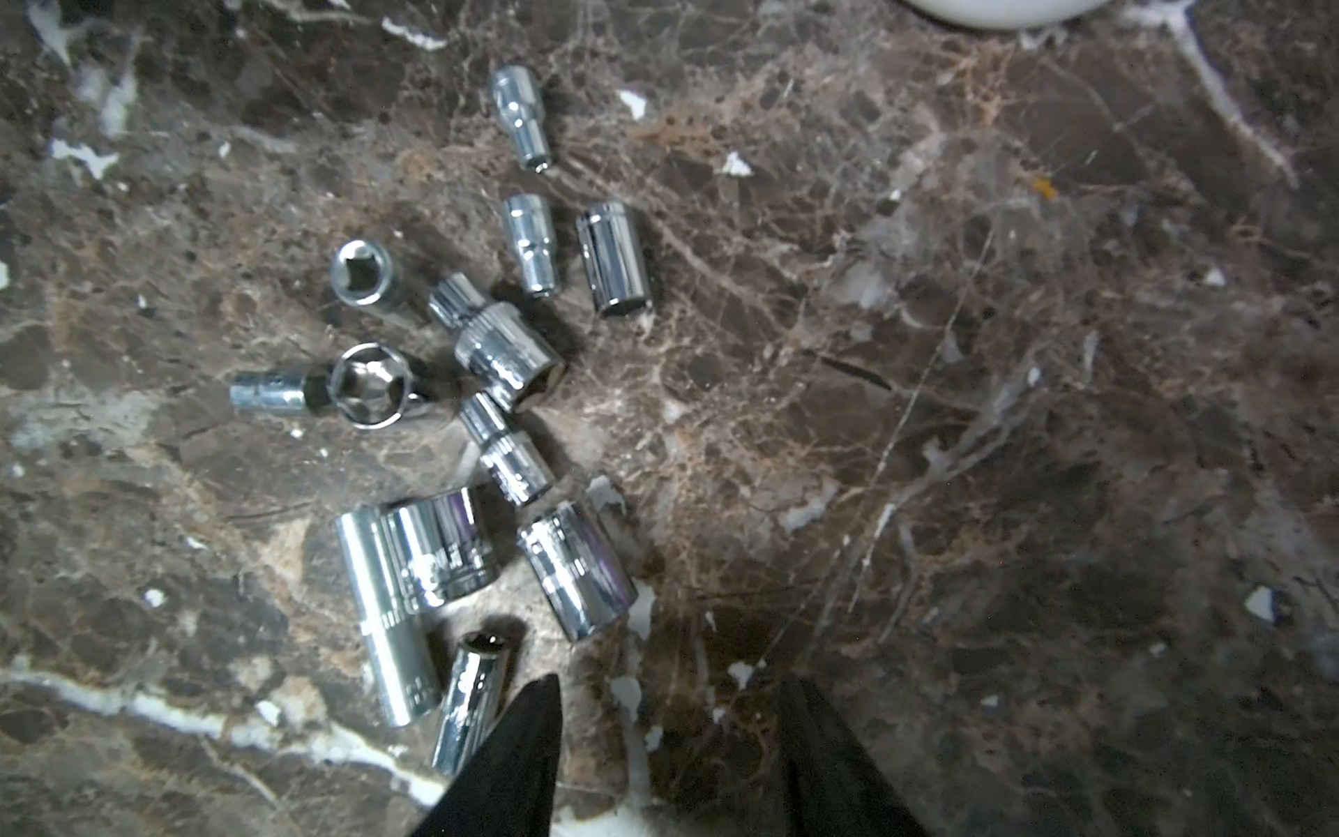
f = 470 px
| the stout socket @ (577,572) depth from viewpoint | 10 centimetres |
| camera range to the counter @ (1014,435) | 11 centimetres |
| the chrome sockets depth estimate | 10 centimetres |
| the slim socket @ (466,703) distance from lens | 10 centimetres |
